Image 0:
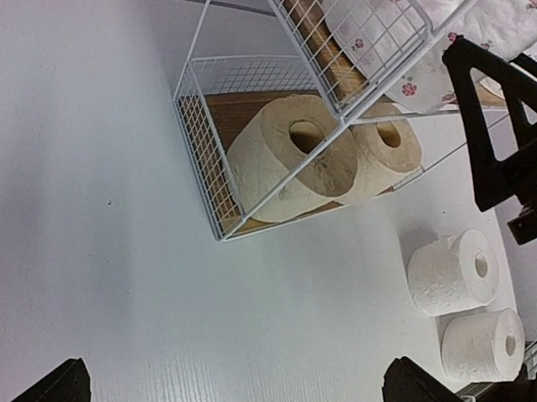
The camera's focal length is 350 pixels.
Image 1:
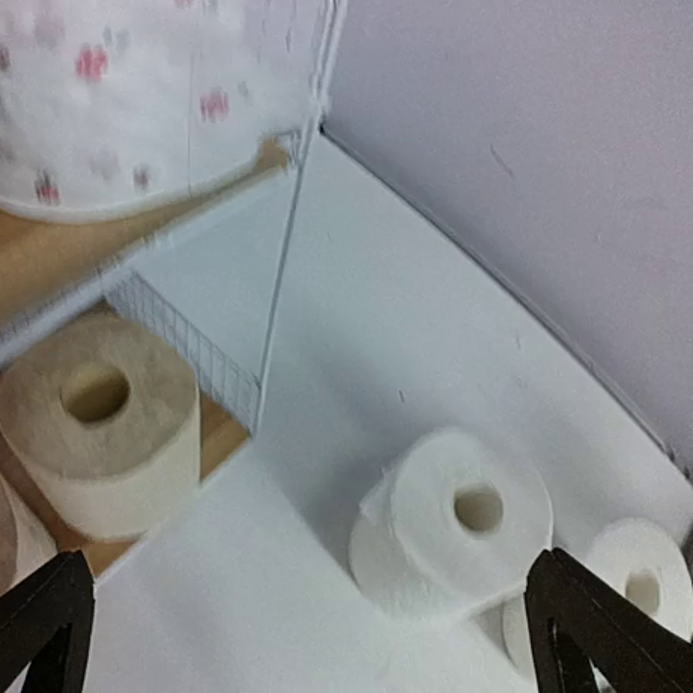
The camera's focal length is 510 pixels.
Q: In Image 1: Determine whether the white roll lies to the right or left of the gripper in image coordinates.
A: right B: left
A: A
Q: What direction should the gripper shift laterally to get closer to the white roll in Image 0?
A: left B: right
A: B
